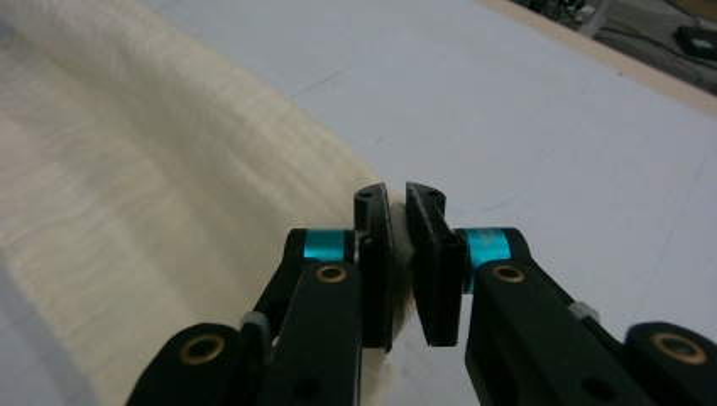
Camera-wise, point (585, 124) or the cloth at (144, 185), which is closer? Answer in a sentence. Comparing point (585, 124) with the cloth at (144, 185), the nearer to the camera is the cloth at (144, 185).
